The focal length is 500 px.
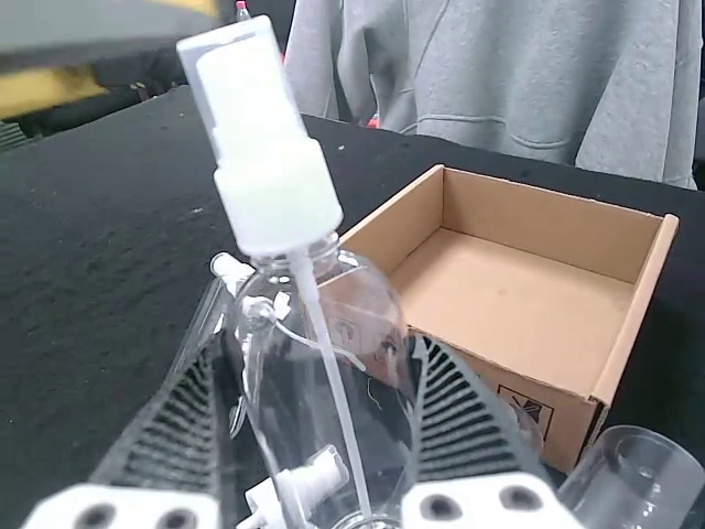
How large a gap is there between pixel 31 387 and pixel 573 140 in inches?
23.72

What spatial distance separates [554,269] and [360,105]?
20.52 inches

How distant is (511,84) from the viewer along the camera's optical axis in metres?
0.622

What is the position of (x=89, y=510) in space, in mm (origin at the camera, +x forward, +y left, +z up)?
(74, 38, -37)

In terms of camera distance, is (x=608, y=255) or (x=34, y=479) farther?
(x=608, y=255)

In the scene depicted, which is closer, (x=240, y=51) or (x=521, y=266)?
(x=240, y=51)

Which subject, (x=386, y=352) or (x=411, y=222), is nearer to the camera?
(x=386, y=352)

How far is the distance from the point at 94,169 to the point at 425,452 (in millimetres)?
550

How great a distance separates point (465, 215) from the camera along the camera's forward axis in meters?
0.373

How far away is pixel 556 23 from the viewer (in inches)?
21.63

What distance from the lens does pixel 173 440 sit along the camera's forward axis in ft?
0.300

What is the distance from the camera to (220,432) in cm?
9.6

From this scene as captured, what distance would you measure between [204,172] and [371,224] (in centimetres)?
26.6

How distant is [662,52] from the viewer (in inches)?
19.69

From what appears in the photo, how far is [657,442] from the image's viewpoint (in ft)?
0.654

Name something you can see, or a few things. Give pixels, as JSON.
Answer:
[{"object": "clear spray bottle", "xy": [288, 330]}]

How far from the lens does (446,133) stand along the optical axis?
693mm

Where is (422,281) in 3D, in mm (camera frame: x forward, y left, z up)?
(340, -52, -15)
